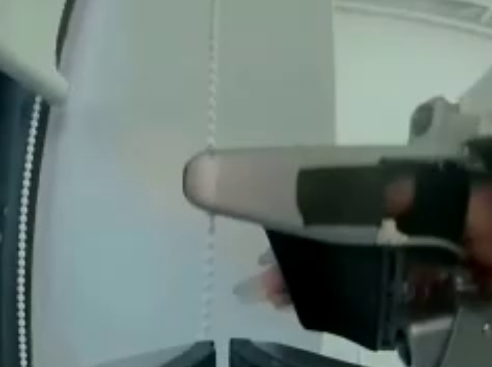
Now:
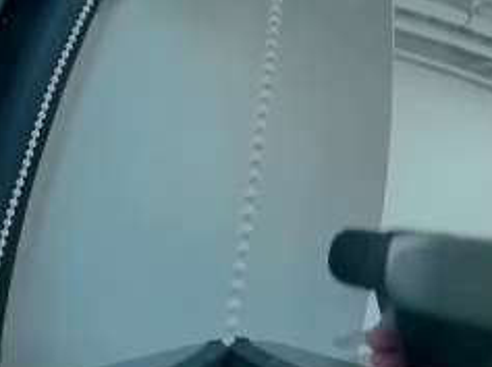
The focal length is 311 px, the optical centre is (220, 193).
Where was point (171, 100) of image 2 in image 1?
[143, 104]
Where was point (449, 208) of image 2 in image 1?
hidden
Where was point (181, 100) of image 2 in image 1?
[151, 103]
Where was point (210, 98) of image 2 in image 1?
[176, 97]
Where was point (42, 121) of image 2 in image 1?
[34, 137]
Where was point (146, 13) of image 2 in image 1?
[111, 28]
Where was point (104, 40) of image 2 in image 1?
[79, 59]
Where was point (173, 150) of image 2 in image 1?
[150, 147]
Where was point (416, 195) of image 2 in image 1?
hidden
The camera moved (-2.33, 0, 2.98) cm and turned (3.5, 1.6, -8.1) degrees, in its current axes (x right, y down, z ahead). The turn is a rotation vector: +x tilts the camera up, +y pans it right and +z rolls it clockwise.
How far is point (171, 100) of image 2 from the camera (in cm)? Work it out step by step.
In image 1: (143, 104)
Lens distortion: small
Corrected for the turn = (143, 104) rotated by (-3.5, -1.6, 8.1) degrees = (147, 113)
Disparity in x = 147 - 171 = -24 px
Pixels from centre = 147 - 220 = -73 px
Depth = (focal length * move right - pixels from centre * move ahead) / disparity = (311 * (-2.33) - (-73) * 2.98) / (-24) = (-724.63 - (-217.54)) / (-24) = -507.09 / (-24) = 21.1 cm
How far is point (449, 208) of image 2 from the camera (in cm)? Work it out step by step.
In image 1: hidden, so can't triangulate
Estimated depth ≈ 166.1 cm
